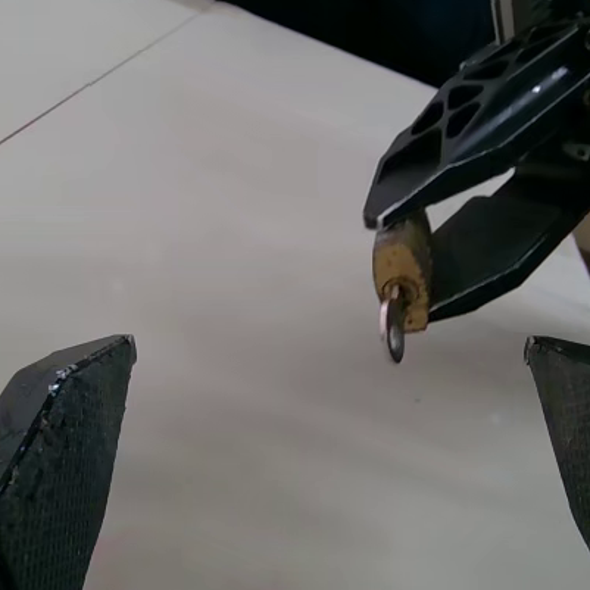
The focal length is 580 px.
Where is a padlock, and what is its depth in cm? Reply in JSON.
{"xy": [402, 261], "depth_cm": 11.5}
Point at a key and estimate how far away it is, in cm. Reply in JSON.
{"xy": [392, 324], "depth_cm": 11.8}
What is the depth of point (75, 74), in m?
0.378
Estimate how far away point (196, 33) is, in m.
0.518
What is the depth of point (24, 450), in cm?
6.3
